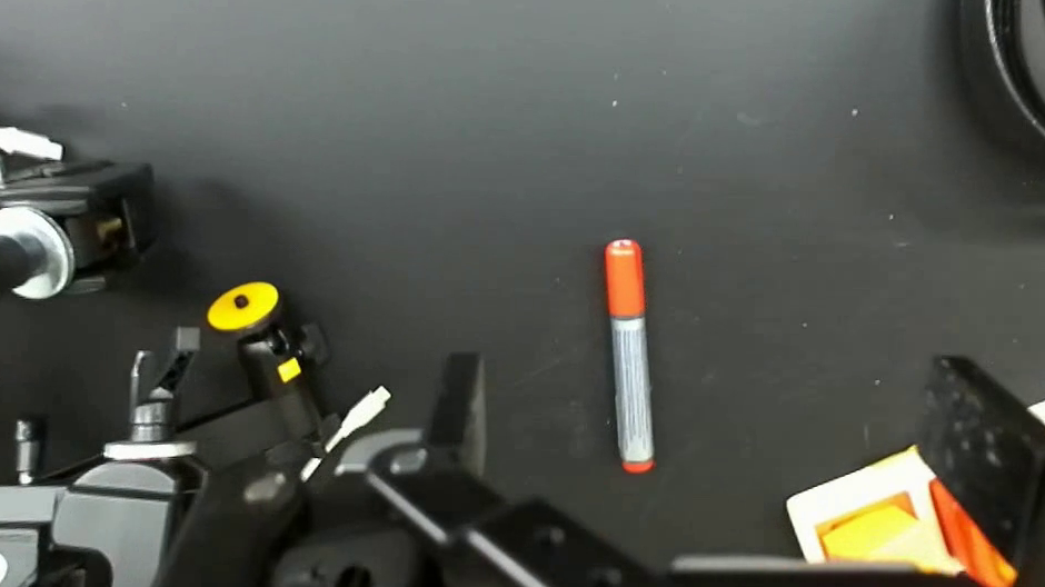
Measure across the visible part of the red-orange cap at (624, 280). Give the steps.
True size ≈ 4.0 cm
Edges: (622, 239), (627, 317)
Size in the image = sqrt((627 - 622)^2 + (317 - 239)^2) = 78 px
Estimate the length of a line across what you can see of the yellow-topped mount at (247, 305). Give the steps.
True size ≈ 3.4 cm
Edges: (207, 319), (278, 296)
Size in the image = sqrt((278 - 207)^2 + (319 - 296)^2) = 75 px
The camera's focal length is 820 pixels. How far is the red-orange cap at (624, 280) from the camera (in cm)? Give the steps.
Depth = focal length * true size / size in the image = 820 * 4.0 / 78 = 42.1 cm
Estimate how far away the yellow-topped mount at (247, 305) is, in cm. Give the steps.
Depth = focal length * true size / size in the image = 820 * 3.4 / 75 = 37.2 cm
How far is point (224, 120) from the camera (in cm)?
39.6
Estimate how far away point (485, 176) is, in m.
0.41
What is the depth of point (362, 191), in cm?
41.0
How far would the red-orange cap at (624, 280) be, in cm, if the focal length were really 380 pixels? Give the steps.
Depth = focal length * true size / size in the image = 380 * 4.0 / 78 = 19.5 cm
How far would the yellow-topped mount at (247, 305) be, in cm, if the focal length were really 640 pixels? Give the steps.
Depth = focal length * true size / size in the image = 640 * 3.4 / 75 = 29.0 cm
